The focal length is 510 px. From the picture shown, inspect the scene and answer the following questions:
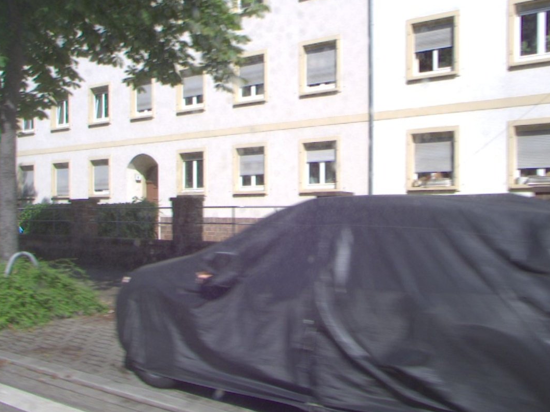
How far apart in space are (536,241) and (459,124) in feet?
37.5

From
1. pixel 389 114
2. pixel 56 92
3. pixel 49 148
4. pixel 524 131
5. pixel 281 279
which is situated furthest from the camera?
pixel 49 148

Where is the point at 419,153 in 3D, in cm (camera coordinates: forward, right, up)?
(1440, 412, 144)

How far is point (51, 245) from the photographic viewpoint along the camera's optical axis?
45.2 feet

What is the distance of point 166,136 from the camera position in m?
19.9

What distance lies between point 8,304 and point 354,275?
215 inches

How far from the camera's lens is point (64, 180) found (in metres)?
23.8

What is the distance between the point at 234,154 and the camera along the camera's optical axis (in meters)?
18.0

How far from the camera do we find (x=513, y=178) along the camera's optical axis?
12.8 meters

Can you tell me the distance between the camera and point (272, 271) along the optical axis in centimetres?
388

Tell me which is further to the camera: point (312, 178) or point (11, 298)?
point (312, 178)

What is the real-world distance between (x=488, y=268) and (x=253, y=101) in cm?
1511

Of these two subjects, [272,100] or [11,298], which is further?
[272,100]

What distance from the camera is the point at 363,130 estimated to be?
15195 mm

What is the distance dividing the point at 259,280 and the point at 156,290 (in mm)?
1052

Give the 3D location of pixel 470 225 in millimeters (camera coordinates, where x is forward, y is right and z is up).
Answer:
(3183, 1240, -117)

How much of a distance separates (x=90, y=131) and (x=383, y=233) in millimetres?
21255

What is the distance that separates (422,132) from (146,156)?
11421 mm

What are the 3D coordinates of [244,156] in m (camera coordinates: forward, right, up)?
(17.99, -1.06, 1.69)

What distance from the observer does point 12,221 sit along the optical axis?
7.83 m

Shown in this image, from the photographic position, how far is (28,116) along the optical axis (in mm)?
8527

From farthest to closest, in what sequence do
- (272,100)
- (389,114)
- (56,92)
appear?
(272,100), (389,114), (56,92)
